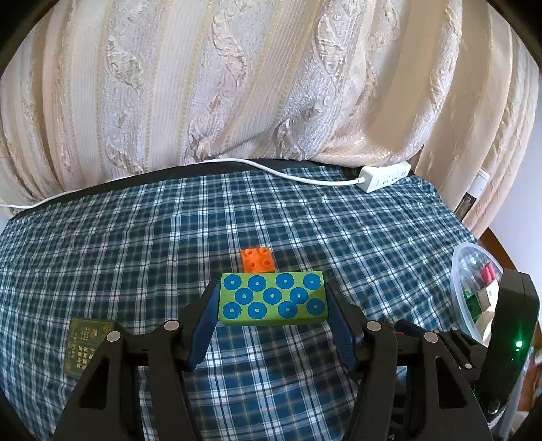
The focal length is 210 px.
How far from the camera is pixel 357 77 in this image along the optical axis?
0.867 feet

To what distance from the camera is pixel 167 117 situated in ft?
0.924

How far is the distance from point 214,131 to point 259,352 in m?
0.332

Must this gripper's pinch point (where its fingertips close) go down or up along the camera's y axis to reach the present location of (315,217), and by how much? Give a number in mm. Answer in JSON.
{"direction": "up", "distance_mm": 53}

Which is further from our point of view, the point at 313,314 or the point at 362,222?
the point at 362,222

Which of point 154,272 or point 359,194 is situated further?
point 359,194

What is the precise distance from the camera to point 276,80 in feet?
0.807

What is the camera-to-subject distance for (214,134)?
32.8 centimetres

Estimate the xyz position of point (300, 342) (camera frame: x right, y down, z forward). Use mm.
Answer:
(28, 106, 175)

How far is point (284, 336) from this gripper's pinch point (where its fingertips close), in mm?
83

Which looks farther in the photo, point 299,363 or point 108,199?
point 108,199

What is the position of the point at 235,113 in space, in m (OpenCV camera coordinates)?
(-0.059, -0.190, 0.303)

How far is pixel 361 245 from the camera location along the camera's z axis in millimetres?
270

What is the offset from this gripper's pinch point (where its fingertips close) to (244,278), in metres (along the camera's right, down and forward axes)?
(-0.015, -0.007, -0.015)

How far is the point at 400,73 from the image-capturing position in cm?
26.5

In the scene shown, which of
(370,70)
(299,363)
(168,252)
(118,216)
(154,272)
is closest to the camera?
(299,363)

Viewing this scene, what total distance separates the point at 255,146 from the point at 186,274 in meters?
0.260

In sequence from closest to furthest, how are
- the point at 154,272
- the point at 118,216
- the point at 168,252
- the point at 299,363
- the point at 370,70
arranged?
1. the point at 299,363
2. the point at 154,272
3. the point at 168,252
4. the point at 118,216
5. the point at 370,70

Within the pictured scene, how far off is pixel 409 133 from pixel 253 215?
316 mm

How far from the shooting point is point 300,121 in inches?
11.70

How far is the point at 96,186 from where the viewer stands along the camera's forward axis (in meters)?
0.315

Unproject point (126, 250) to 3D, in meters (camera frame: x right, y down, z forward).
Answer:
(-0.190, 0.027, 0.225)

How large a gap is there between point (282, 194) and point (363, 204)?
144mm

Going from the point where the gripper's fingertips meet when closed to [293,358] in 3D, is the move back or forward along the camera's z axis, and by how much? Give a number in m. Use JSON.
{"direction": "forward", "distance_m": 0.032}

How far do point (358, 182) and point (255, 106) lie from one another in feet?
0.730

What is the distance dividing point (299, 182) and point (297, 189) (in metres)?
0.022

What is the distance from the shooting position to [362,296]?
0.213m
